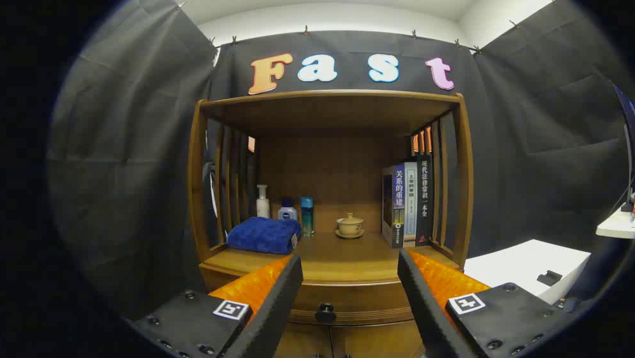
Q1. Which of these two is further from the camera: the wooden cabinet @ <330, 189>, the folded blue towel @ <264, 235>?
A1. wooden cabinet

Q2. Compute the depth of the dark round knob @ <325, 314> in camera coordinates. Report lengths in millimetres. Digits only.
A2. 322

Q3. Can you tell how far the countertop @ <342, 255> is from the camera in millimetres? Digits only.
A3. 487

